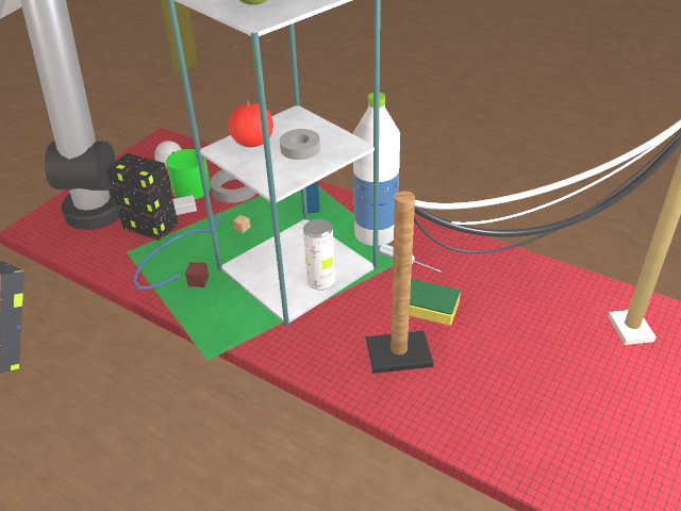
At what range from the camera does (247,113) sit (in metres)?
1.16

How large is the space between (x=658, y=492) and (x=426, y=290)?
0.48 metres

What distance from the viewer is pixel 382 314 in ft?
4.18

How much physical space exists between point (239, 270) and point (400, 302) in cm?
39.6

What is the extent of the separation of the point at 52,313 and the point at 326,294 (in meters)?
1.67

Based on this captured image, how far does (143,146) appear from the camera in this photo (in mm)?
1748

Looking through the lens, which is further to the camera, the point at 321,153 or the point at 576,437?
the point at 321,153

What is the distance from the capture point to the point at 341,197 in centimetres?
155.4

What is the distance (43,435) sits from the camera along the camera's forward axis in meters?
2.17

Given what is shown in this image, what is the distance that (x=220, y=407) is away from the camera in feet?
7.35

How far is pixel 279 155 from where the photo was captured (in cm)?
118.0

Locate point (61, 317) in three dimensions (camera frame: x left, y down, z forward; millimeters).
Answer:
(1045, 233, 2569)

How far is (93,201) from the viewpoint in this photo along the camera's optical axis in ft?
4.85

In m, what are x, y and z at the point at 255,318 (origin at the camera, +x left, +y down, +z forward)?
(0.155, 0.116, 1.273)

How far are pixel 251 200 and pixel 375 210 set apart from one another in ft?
1.26

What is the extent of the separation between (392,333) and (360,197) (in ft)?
1.05

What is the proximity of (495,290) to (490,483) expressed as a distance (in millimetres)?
408

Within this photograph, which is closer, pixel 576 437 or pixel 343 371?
pixel 576 437

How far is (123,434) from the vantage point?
7.104 feet

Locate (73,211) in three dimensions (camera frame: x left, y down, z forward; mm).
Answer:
(576, -96, 1485)
